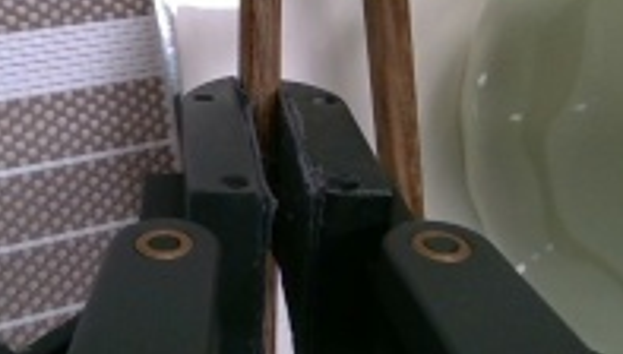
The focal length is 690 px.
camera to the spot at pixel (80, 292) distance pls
about 5 in
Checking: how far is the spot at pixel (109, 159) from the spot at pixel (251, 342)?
about 2 in
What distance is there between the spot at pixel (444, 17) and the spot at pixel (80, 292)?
about 4 in
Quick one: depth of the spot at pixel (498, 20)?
about 5 in
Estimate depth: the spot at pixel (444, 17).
about 6 in
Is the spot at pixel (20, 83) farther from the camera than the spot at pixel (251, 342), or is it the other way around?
the spot at pixel (20, 83)
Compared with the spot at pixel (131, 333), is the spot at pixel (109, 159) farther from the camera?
yes
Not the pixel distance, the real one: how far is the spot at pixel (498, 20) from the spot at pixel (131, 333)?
about 3 in
